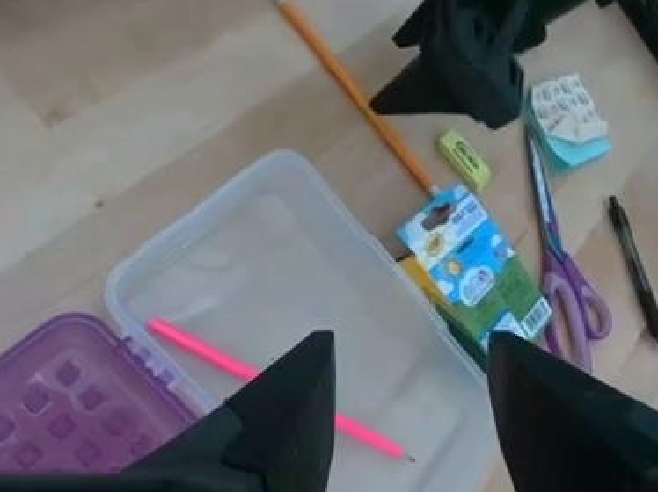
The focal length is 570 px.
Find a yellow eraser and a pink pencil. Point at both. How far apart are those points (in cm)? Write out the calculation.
Yellow eraser: at (467, 160), depth ≈ 41.7 cm
Pink pencil: at (169, 332), depth ≈ 28.8 cm
Difference across the image ≈ 20.6 cm
Depth difference = 41.7 - 28.8 = 12.9 cm
Total distance = sqrt(difference across the image^2 + depth difference^2) = sqrt(20.6^2 + 12.9^2) = 24.3 cm
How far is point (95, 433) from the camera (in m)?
0.265
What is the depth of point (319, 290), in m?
0.340
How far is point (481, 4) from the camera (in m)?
0.278
